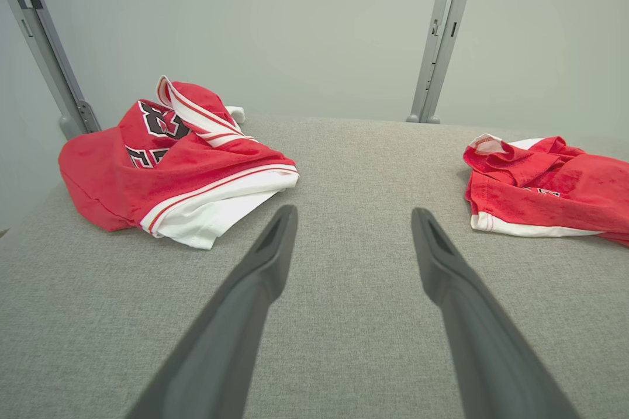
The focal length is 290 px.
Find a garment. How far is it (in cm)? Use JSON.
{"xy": [168, 174], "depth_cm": 26.1}
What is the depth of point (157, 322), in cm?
21.2
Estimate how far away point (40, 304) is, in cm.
21.4
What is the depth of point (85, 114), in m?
0.794
